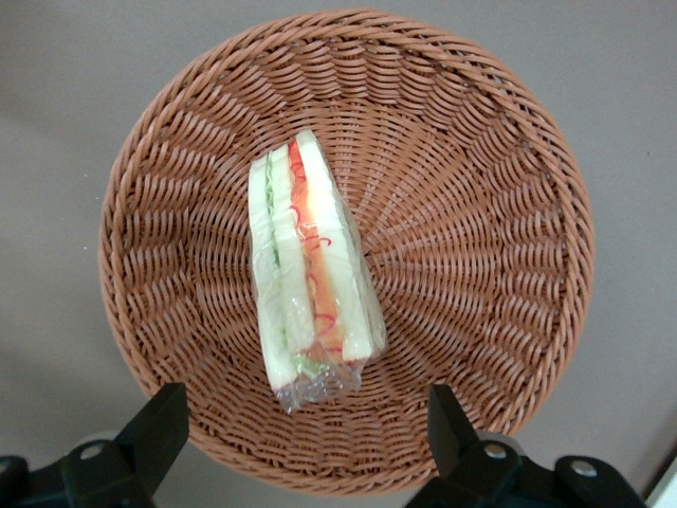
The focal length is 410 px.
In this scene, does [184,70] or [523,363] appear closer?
[184,70]

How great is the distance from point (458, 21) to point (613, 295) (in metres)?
0.220

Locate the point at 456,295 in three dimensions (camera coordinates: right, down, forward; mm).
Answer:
(78, 25, 280)

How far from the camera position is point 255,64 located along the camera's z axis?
0.757 feet

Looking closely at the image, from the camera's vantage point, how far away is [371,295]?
207 millimetres

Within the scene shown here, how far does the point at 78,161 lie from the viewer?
0.291m

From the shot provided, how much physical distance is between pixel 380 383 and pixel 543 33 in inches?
10.26

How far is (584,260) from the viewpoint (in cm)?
23.2

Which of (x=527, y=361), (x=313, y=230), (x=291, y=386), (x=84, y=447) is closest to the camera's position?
(x=84, y=447)

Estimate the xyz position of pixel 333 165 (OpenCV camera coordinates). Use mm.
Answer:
(-5, -61, 268)

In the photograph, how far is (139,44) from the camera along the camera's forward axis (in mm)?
276

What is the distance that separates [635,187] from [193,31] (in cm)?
32.0

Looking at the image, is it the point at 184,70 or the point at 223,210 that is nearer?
the point at 184,70

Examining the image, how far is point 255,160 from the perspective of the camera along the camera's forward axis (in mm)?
271

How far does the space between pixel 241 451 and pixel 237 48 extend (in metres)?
0.248

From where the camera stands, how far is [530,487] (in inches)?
3.85

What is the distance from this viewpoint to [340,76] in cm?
24.7
